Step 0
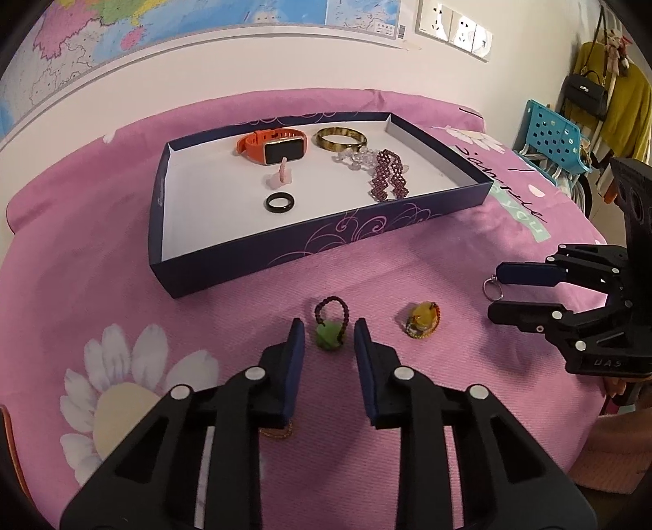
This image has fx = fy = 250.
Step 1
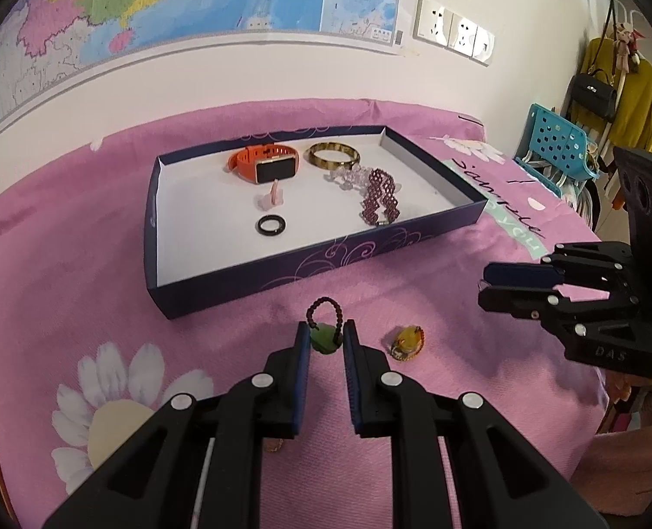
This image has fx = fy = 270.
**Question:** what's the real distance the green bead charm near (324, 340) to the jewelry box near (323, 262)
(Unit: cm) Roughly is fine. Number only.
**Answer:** 6

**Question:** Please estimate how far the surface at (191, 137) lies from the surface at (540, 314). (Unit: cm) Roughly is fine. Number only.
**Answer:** 41

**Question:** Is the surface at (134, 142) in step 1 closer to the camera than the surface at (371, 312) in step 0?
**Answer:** No.

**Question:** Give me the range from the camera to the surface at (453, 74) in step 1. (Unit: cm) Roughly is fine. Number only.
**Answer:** 41

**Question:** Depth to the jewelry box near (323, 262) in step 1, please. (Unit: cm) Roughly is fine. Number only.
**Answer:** 17

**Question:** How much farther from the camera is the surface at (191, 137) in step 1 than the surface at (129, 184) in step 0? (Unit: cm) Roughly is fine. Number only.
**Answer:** 9

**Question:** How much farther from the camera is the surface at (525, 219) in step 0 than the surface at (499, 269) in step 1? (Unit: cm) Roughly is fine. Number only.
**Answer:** 7

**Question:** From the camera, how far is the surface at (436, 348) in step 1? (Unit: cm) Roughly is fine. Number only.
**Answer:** 15

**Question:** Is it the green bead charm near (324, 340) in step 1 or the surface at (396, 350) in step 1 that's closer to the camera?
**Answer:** green bead charm near (324, 340) in step 1

